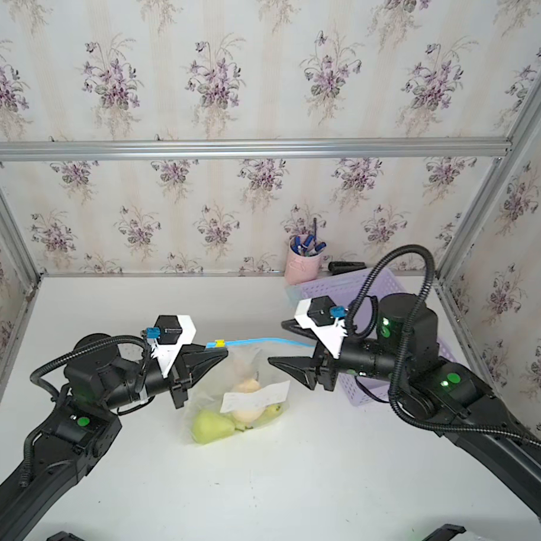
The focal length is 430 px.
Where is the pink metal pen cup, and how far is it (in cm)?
(298, 268), 115.0 cm
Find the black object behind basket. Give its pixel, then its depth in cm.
(335, 267), 124.9 cm
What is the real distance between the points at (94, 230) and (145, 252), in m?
0.148
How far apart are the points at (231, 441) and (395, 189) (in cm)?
73.2
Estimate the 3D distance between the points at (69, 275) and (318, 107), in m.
0.800
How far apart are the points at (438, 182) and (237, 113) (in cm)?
52.7
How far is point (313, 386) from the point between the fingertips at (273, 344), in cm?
9.4
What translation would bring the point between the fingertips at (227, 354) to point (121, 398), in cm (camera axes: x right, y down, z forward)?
-14.9, 5.6, -5.6
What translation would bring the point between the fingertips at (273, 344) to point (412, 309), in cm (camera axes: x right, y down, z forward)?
15.7, -5.2, -13.9
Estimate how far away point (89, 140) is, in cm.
96.2
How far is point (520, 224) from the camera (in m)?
0.993
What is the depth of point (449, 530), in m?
0.685
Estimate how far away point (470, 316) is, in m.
1.182
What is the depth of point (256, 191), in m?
1.084
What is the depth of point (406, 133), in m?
0.976
